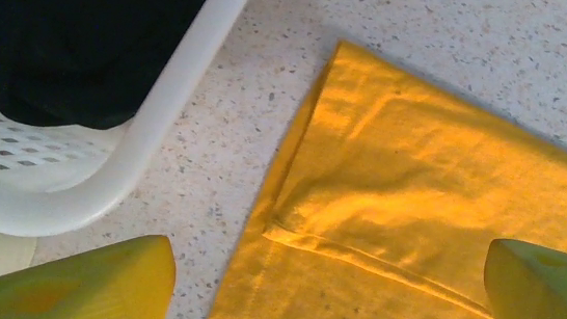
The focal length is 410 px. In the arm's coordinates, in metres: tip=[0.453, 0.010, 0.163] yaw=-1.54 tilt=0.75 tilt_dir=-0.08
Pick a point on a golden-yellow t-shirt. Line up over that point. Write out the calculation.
Golden-yellow t-shirt: pixel (427, 206)
Where the gripper would land: (305, 238)
Error right in the picture: about 0.072 m
Error up in the picture: about 0.018 m
Picture right, in the arm's axes = (cos(yaw), sin(yaw)) = (cos(-1.54), sin(-1.54)) = (0.031, -1.000)
Picture up, in the arm's axes = (-sin(yaw), cos(yaw)) = (1.000, 0.031)
Move = error right * picture right + error up * picture up = 0.072 * (0.031, -1.000) + 0.018 * (1.000, 0.031) = (0.020, -0.071) m
New position = tip + move = (0.453, 0.010) + (0.020, -0.071) = (0.473, -0.061) m
Length of the move = sqrt(0.020^2 + (-0.071)^2) = 0.074 m
Lined up already (within 0.02 m)? 0.074 >= 0.02, so no
